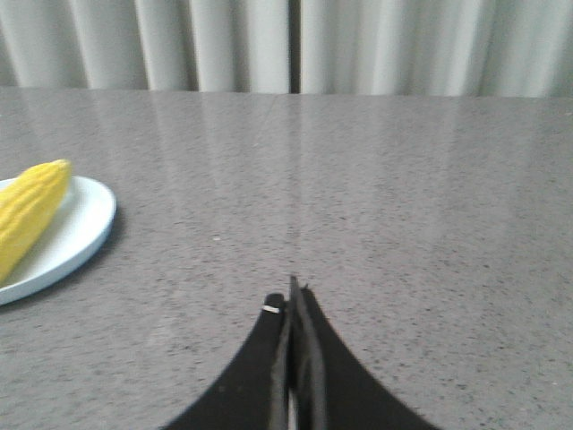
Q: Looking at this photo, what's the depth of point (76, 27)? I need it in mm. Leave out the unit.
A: 721
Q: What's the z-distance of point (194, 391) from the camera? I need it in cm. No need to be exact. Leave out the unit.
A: 26
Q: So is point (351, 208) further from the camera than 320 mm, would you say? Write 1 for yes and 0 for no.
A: 1
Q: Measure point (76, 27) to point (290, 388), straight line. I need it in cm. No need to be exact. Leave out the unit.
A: 79
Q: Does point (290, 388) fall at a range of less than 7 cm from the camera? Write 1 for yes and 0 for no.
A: 0
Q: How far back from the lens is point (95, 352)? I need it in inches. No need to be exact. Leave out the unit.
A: 11
